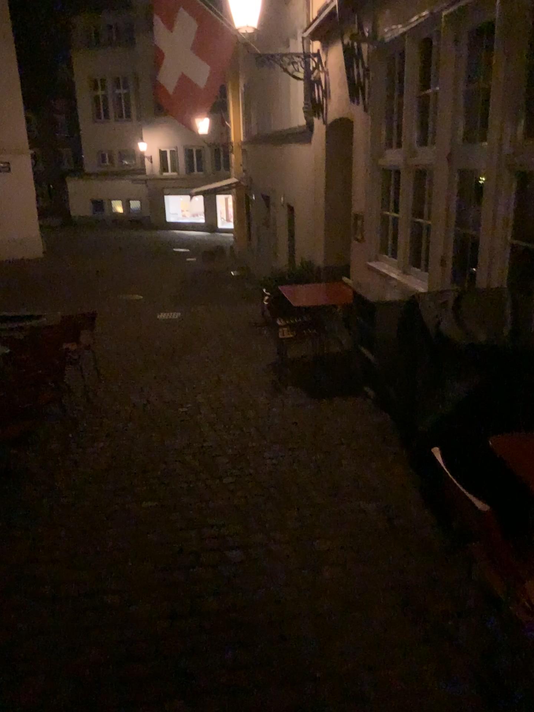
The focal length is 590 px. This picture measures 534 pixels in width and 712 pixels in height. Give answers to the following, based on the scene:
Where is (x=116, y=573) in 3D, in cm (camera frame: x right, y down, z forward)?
(-67, 102, 268)

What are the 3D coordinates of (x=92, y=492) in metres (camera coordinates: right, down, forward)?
(-1.04, 0.86, 3.52)

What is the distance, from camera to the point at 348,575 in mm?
2543

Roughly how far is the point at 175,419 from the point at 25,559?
78.3 inches

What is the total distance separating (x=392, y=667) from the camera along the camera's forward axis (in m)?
2.01

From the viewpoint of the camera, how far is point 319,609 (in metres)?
2.34

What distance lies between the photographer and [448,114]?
4.22 m

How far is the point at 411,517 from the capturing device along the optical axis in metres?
3.03

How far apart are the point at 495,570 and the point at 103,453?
301 cm

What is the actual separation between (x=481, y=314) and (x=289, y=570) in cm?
155

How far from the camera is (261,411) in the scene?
4824mm

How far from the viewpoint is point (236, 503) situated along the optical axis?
331cm

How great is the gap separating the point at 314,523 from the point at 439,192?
2737 mm

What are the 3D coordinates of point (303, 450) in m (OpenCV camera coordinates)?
(0.25, 0.69, 4.00)

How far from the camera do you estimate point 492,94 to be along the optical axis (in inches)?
139

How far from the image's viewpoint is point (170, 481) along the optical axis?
364 centimetres

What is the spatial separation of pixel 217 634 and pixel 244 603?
0.69 ft
